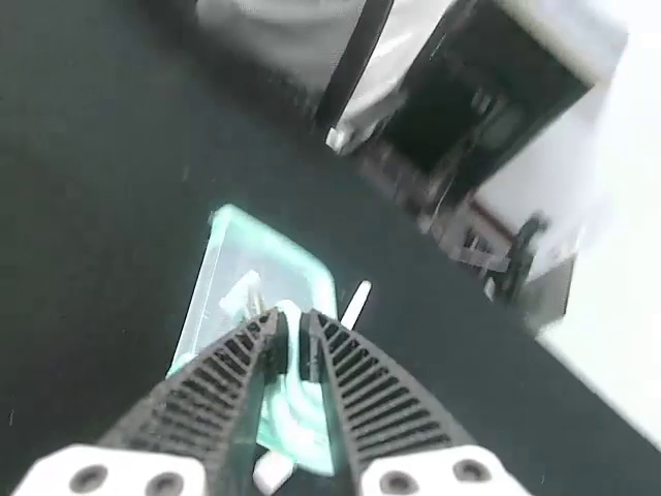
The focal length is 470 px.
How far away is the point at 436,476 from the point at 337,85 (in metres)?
0.583

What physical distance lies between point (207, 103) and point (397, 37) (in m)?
0.291

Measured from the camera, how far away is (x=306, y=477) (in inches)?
14.09

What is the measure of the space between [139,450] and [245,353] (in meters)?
0.034

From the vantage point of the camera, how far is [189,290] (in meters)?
0.396

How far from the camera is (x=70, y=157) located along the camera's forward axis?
41.6cm

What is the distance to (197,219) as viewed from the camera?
0.438 metres

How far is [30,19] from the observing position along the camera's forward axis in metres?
0.482

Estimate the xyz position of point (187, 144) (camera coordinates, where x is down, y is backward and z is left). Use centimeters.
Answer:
(-10.0, -48.3, 14.0)

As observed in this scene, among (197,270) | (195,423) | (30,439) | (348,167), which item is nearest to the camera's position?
(195,423)

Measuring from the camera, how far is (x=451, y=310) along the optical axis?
0.522 metres

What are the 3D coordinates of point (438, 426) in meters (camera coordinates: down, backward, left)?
(0.034, -0.087, -0.021)

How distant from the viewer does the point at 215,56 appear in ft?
1.898

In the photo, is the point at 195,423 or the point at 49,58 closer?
the point at 195,423

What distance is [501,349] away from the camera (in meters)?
0.524

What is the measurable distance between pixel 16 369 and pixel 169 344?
0.100 metres

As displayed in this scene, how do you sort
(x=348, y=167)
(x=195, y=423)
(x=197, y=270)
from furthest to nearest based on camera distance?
1. (x=348, y=167)
2. (x=197, y=270)
3. (x=195, y=423)

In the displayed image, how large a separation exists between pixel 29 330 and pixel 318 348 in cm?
29.6

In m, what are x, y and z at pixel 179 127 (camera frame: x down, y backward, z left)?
(-0.119, -0.490, 0.151)

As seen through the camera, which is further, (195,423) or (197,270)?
(197,270)

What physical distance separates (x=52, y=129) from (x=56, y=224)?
10.3 centimetres

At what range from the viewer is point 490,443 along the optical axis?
449 millimetres

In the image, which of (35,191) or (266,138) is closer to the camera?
(35,191)
